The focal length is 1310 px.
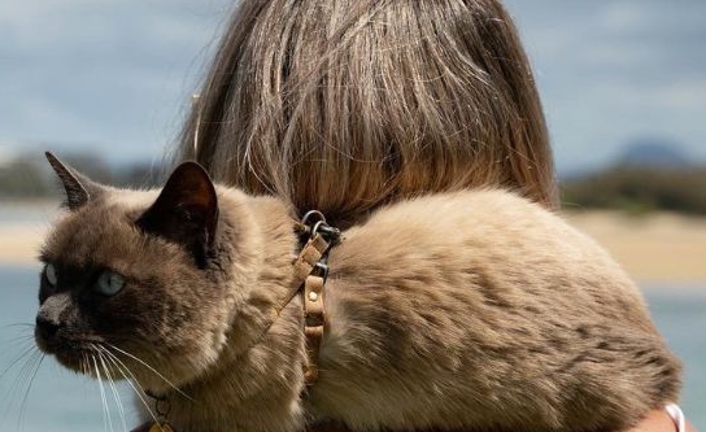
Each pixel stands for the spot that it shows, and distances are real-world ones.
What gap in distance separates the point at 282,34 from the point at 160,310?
542mm

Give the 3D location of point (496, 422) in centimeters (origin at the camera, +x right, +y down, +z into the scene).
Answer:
(21, 30, 188)

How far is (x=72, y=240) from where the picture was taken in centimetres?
208

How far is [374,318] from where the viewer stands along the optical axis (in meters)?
1.90

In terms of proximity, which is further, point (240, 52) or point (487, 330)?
point (240, 52)

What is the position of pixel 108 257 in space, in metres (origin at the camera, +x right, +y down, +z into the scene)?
(-0.38, 0.06, 2.03)

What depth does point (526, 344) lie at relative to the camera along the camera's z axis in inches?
74.5

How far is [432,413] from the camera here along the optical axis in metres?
1.86

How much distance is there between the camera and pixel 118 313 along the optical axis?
2013 mm

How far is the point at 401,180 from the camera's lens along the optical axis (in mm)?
2123

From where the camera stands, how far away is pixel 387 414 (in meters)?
1.85

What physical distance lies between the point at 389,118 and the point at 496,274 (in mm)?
333

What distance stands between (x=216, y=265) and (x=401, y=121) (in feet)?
1.30

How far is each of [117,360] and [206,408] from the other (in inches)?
8.8

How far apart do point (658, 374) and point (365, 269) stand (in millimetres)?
477

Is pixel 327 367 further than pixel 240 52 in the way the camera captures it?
No

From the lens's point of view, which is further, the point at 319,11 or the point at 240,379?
the point at 319,11

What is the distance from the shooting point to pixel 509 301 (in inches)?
75.1

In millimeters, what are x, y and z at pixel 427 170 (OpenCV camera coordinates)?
(122, -74, 2148)

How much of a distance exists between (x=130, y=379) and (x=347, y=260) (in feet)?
1.31

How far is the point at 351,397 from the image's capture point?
6.13ft
